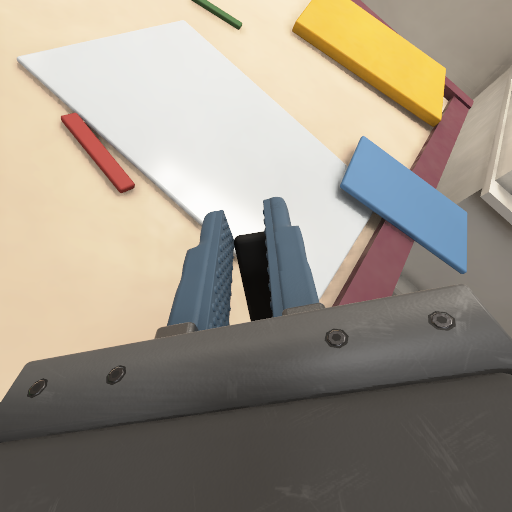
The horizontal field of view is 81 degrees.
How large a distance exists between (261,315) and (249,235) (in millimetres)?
47

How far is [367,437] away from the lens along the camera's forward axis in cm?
4.6

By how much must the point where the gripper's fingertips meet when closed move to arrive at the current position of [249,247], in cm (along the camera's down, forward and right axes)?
(1.4, 0.0, 0.1)

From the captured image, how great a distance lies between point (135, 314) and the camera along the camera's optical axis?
0.293 m

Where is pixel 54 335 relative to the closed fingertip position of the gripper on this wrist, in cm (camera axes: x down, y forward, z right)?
(8.8, 10.7, -17.3)

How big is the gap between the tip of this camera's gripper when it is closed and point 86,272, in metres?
0.217

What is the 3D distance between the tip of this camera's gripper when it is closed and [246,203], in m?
0.253

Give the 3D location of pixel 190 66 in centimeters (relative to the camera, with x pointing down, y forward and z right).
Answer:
(-30.7, 48.2, -10.6)

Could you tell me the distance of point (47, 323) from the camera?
262 millimetres

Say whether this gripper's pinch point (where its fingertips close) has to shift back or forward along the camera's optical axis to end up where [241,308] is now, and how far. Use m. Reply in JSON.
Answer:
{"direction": "forward", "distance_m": 0.187}

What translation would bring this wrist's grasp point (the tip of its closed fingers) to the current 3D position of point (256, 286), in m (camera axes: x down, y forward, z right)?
(0.035, 0.009, 0.004)

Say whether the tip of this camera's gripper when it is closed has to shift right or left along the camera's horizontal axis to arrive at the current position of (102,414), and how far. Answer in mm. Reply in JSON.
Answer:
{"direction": "left", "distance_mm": 28}

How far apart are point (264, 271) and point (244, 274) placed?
0.036ft

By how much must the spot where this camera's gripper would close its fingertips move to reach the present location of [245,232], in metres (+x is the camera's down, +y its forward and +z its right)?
(-0.012, 0.226, -0.009)

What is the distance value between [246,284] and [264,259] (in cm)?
1.8

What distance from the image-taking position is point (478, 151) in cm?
96.2

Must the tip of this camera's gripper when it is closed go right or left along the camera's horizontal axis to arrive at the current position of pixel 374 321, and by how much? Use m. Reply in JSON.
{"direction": "right", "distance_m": 0.029}

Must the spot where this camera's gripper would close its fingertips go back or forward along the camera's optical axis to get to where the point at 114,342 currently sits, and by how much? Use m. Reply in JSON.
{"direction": "forward", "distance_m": 0.122}

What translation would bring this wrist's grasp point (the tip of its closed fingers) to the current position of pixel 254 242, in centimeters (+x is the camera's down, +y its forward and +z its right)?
(1.1, -0.1, 0.3)

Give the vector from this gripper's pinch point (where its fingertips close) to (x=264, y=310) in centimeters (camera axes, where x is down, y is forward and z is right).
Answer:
(4.9, 1.4, 0.9)
